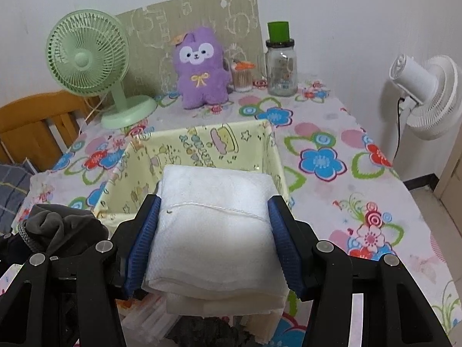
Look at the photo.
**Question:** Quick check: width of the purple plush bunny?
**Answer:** 0.125 metres

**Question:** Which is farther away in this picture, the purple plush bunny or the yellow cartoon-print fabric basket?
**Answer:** the purple plush bunny

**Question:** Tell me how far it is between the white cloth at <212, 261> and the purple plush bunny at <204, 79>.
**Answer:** 0.532 metres

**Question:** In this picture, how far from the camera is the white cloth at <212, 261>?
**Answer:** 0.093 metres

